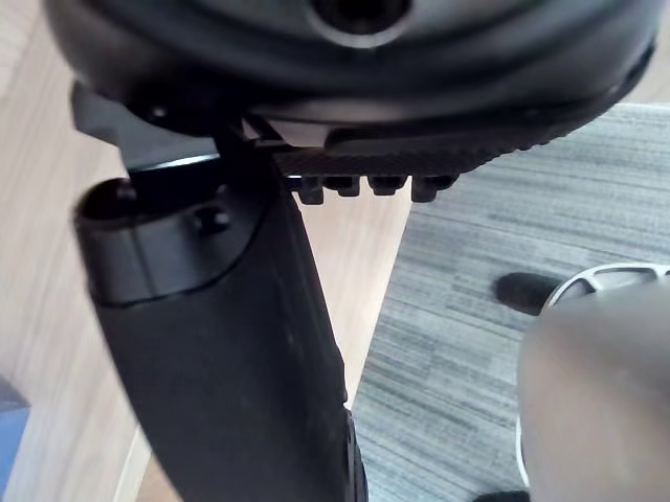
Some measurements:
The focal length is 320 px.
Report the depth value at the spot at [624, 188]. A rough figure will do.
51 cm
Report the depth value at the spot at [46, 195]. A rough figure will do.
28 cm
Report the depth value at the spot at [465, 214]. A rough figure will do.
61 cm
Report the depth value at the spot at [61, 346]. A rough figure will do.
25 cm
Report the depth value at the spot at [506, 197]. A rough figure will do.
58 cm
